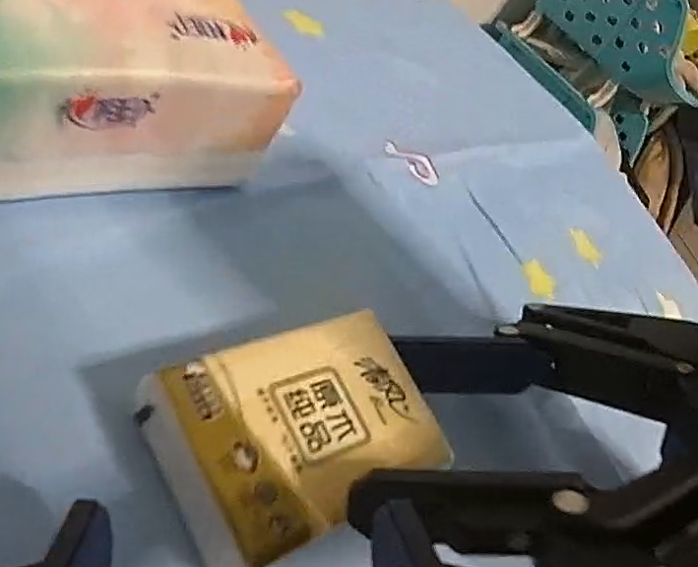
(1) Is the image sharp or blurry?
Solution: Blurry
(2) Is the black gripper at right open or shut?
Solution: Open, around the gold pack
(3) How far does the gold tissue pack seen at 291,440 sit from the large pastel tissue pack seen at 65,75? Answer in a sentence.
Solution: The 3D distance between the large pastel tissue pack seen at 65,75 and the gold tissue pack seen at 291,440 comes to 0.106 m.
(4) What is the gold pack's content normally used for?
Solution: Tissues are normally used for wiping hands, faces or small spills.
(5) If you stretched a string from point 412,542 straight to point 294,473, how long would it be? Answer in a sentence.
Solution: Going straight from point 412,542 to point 294,473 covers 0.043 m.
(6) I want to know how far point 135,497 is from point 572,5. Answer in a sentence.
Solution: The distance separating point 135,497 and point 572,5 is roughly 0.875 m.
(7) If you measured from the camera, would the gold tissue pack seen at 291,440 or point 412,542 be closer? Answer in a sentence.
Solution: From the camera's viewpoint, the closer of the gold tissue pack seen at 291,440 and point 412,542 is point 412,542.
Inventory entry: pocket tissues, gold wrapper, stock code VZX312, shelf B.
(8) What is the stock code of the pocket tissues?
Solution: The stock code of the pocket tissues is VZX312.
